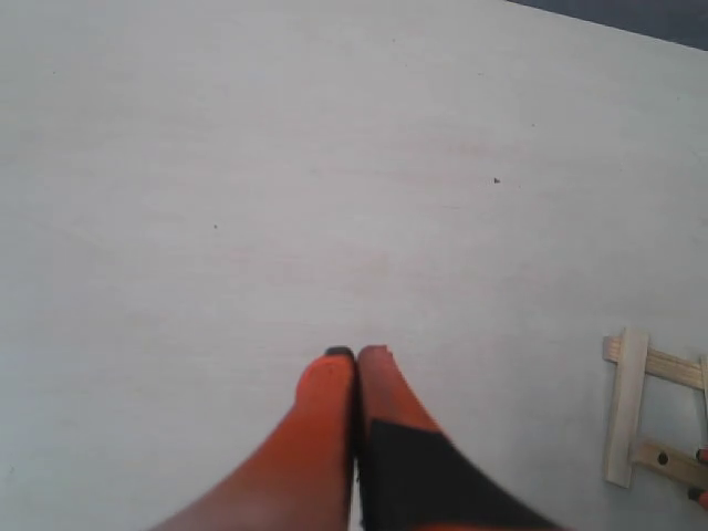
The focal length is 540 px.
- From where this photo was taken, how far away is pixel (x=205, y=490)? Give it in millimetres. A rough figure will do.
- It's about 299 millimetres away.
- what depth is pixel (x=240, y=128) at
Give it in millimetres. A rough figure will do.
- About 385 millimetres.
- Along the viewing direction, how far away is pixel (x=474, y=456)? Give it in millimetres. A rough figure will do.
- Roughly 351 millimetres.
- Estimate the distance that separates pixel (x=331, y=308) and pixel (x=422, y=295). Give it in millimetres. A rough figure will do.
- It comes to 67 millimetres.
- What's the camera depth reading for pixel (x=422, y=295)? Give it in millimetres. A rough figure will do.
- Somewhere near 381 millimetres.
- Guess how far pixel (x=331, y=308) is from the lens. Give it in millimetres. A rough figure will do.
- Estimated at 357 millimetres.
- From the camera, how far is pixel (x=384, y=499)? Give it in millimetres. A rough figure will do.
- It's roughly 65 millimetres from the lens.
